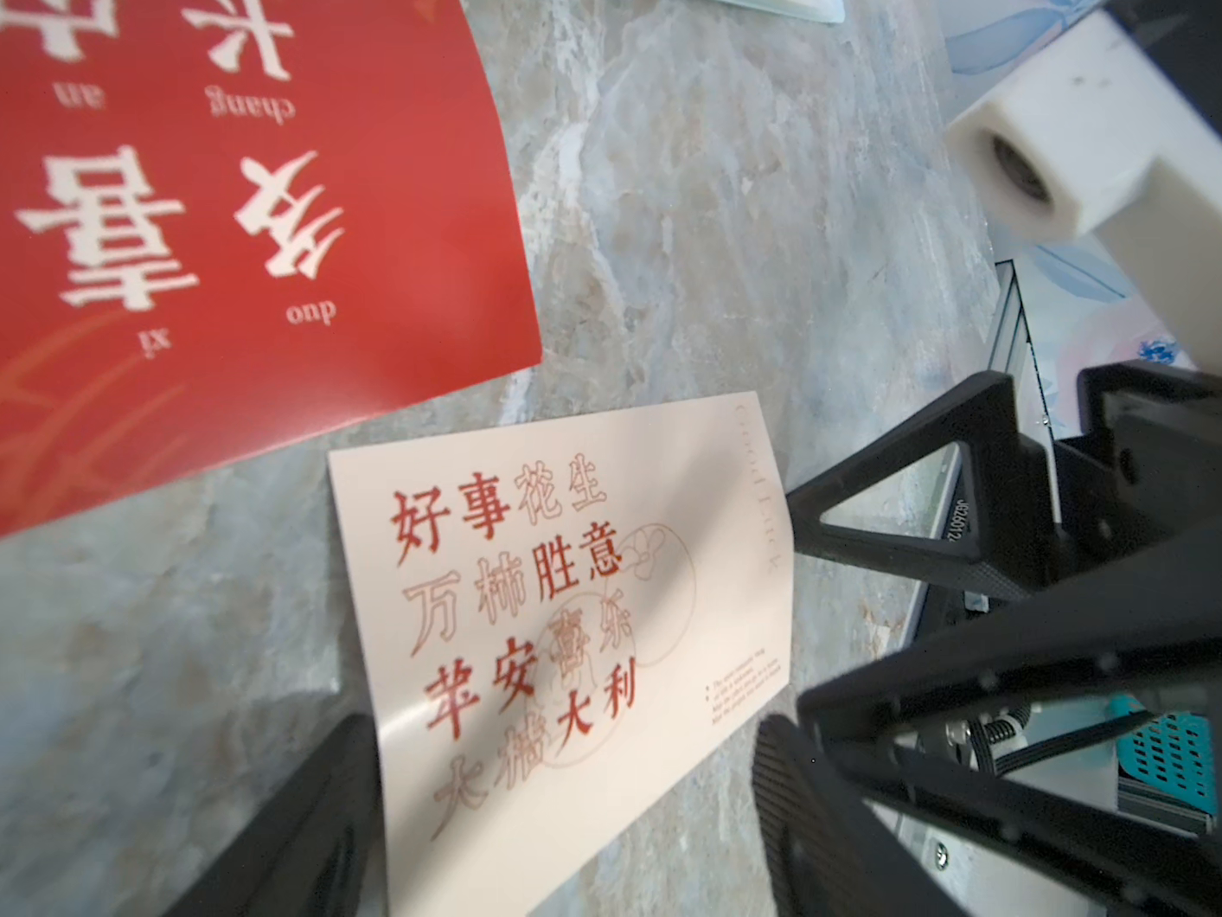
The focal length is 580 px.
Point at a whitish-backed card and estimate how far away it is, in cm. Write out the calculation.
Location: (571, 558)
Endpoints: (549, 421), (607, 841)
Apparent size = sqrt((607 - 549)^2 + (841 - 421)^2) = 424 px
Physical size: about 9.1 cm
Distance = focal length * physical size / apparent size = 580 * 9.1 / 424 = 12.4 cm
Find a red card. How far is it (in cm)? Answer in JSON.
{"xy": [138, 234], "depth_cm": 8.2}
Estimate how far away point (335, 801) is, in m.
0.08
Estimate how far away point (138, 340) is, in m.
0.08
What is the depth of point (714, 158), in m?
0.19
